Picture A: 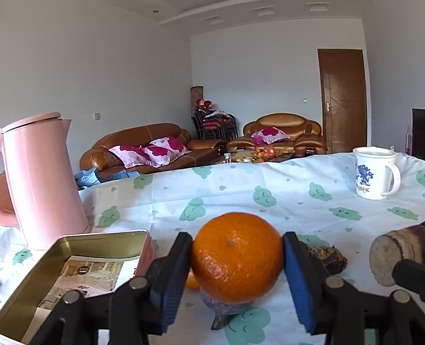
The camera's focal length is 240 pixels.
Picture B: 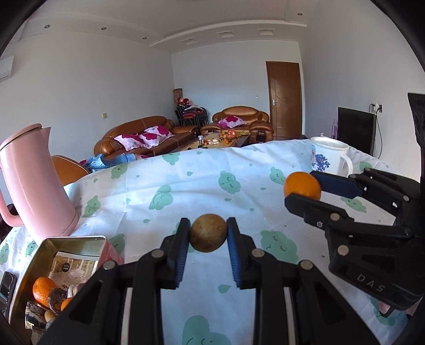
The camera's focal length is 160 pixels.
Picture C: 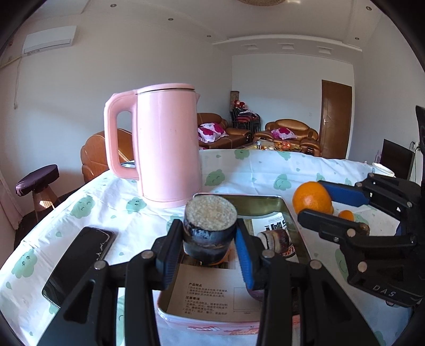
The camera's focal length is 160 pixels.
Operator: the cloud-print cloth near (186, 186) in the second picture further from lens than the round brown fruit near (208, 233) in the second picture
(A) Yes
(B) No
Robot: (A)
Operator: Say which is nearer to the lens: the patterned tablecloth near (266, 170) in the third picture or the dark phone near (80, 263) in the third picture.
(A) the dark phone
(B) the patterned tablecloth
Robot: (A)
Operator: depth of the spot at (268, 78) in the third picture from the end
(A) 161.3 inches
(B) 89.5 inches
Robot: (A)
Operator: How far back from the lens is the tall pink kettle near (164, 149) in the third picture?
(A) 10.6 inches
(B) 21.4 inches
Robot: (A)
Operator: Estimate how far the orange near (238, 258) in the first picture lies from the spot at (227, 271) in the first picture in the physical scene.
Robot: 0.3 inches
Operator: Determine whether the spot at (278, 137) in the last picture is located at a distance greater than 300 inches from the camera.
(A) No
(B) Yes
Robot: (A)
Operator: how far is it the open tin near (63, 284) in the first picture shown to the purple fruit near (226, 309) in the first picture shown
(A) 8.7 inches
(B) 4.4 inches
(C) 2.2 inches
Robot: (A)
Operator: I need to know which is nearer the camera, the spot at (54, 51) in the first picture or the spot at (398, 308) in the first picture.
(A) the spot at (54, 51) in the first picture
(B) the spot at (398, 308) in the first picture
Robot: (B)
